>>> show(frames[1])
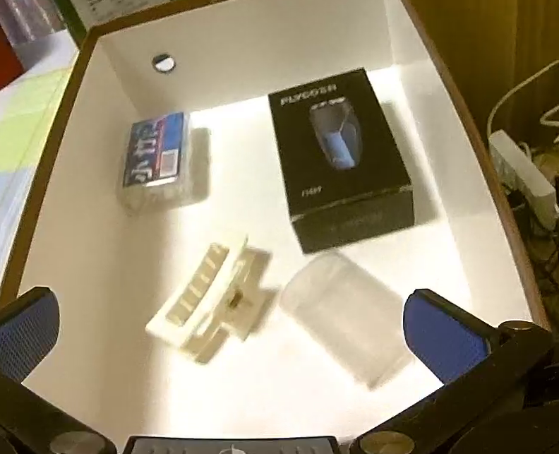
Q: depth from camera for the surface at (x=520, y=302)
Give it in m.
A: 0.202
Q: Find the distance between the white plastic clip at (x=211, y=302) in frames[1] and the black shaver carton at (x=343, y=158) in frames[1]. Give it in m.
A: 0.126
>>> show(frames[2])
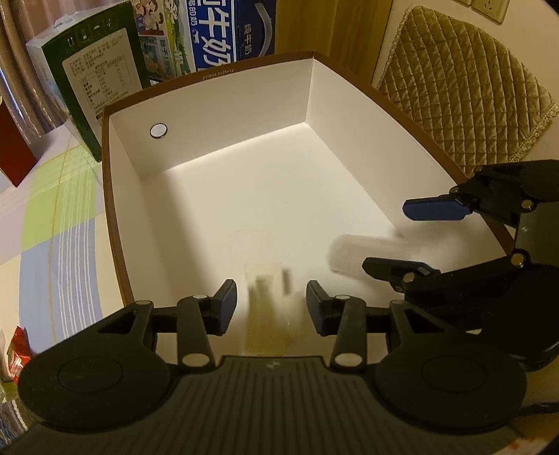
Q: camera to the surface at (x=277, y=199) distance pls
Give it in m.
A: 0.289
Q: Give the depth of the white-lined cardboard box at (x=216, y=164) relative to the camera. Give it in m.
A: 0.312
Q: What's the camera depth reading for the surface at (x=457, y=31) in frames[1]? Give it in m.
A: 0.709
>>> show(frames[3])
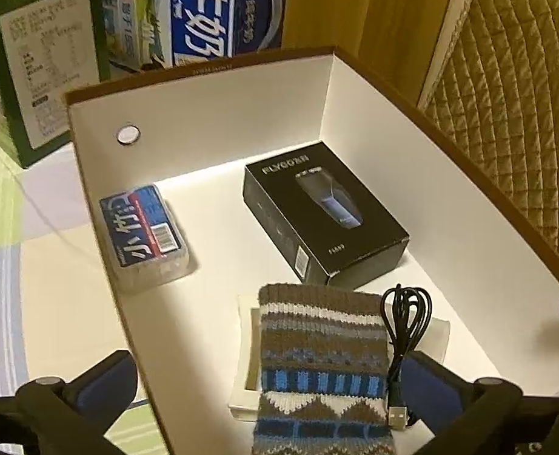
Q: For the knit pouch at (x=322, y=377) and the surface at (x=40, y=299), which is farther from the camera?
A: surface at (x=40, y=299)
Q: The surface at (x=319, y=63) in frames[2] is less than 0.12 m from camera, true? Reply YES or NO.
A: NO
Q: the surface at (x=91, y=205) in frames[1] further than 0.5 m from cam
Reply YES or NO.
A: NO
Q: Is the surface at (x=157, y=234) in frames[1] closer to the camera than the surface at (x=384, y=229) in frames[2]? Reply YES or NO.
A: NO
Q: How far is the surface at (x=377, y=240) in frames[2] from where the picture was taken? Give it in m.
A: 0.268
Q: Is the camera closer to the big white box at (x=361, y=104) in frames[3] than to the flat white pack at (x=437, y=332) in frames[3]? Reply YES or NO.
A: NO
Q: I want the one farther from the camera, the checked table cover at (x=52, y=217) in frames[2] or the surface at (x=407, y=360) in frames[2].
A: checked table cover at (x=52, y=217) in frames[2]
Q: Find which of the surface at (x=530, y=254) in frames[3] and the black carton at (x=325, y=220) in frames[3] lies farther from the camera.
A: black carton at (x=325, y=220) in frames[3]
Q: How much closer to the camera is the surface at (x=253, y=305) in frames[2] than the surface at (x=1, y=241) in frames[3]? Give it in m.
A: 0.125
